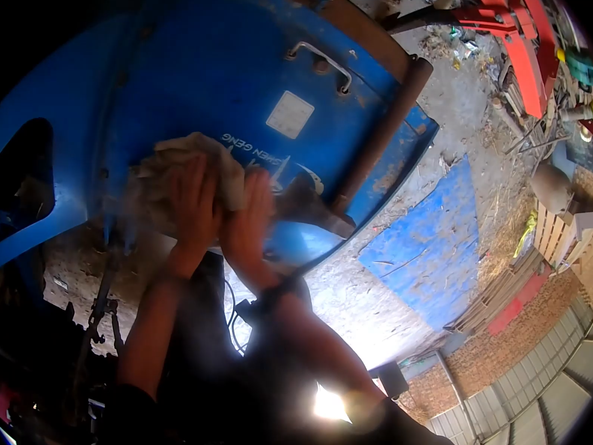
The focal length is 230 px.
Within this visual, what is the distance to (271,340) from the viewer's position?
0.376m

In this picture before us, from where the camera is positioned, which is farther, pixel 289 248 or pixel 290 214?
pixel 289 248

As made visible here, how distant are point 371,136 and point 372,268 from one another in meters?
1.331

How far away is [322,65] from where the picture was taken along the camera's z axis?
0.280 m

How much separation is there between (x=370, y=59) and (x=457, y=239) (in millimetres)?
2030

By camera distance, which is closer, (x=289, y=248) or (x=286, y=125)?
(x=286, y=125)

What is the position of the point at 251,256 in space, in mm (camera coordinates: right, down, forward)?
(-76, 58, 386)

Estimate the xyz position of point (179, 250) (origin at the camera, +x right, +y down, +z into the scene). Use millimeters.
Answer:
(-199, 48, 358)

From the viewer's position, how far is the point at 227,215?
1.208 ft

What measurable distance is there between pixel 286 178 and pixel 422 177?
3.696ft

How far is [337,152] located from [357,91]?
4.47 inches

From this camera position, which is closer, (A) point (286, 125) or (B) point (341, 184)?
(A) point (286, 125)

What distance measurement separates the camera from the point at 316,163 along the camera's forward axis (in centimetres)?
38.0

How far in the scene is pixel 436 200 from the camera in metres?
1.329

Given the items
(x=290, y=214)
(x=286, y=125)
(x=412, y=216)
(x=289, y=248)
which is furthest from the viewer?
(x=412, y=216)

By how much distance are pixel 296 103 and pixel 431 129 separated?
0.296 metres

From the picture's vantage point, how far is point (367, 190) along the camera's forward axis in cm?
43.1

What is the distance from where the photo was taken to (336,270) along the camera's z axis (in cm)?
143.2

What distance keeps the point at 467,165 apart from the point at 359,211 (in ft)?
4.452

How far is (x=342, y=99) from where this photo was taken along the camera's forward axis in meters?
0.324

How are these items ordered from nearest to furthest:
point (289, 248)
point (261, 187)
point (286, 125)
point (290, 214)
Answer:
point (286, 125) < point (261, 187) < point (290, 214) < point (289, 248)

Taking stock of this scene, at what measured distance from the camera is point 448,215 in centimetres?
148.0

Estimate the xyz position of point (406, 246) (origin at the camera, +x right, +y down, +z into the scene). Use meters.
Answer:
(0.791, 0.173, 1.511)
